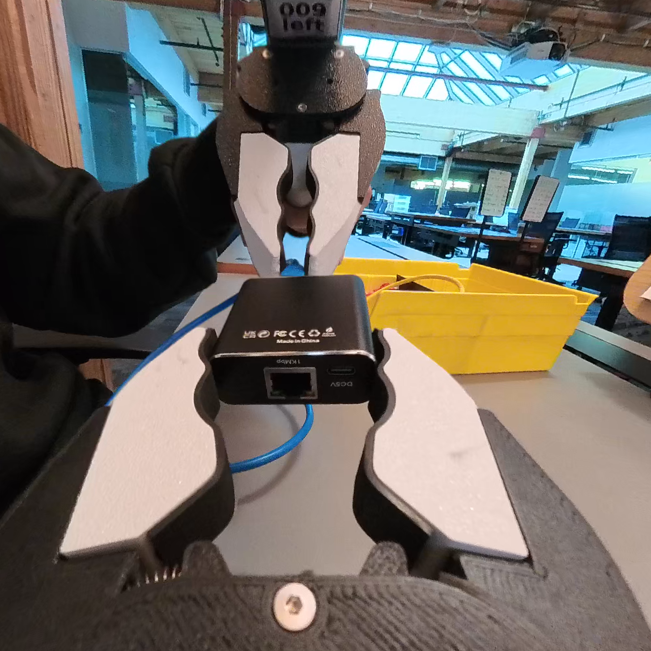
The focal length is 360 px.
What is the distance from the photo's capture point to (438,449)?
0.260ft

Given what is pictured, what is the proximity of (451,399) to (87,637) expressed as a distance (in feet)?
0.281

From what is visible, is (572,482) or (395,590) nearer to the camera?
(395,590)

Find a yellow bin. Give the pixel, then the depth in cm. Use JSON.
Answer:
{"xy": [469, 321], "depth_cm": 40.6}

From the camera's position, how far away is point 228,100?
0.212 m

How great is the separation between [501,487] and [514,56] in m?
6.157

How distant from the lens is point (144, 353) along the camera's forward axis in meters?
0.482

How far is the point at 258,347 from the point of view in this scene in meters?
0.110

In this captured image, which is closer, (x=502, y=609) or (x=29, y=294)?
(x=502, y=609)

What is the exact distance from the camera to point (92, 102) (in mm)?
4792

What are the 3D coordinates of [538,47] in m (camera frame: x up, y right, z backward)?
(3.111, 2.382, -4.653)

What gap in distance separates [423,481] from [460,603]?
0.94 inches

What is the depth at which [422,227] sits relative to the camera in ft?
13.238

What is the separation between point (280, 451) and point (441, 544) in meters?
0.191

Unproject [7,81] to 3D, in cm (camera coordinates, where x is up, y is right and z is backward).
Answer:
(44.5, -58.9, -65.6)

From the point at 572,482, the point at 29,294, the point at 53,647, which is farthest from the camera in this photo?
the point at 29,294

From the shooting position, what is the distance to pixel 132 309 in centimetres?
36.5

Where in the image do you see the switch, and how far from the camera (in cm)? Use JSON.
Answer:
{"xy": [295, 335], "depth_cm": 11.5}

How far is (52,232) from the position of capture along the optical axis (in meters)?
0.327
